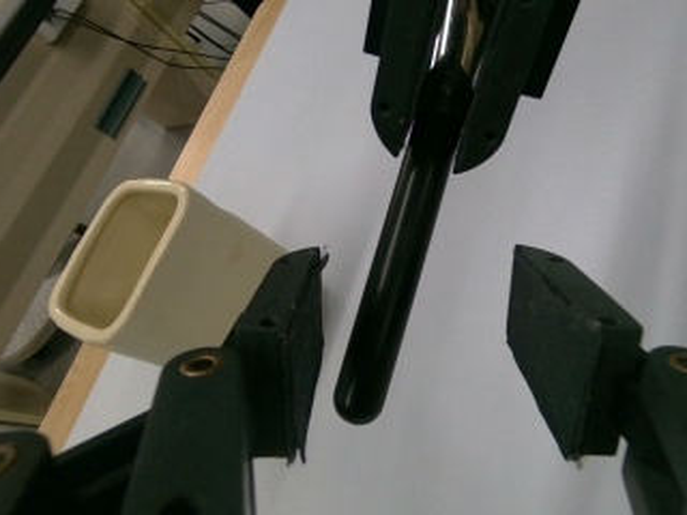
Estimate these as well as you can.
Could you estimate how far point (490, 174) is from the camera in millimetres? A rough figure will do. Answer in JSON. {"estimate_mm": 256}
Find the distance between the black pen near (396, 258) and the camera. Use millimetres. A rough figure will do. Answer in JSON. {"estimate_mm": 107}
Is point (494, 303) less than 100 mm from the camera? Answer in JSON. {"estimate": false}
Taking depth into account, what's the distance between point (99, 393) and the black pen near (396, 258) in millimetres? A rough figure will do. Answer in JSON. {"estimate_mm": 355}
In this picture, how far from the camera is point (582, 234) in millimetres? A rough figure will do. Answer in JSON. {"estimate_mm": 211}
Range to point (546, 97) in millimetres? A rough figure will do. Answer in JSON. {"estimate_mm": 257}
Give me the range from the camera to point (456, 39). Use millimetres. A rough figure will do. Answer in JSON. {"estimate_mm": 114}
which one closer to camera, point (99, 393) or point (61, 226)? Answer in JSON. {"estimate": "point (99, 393)"}
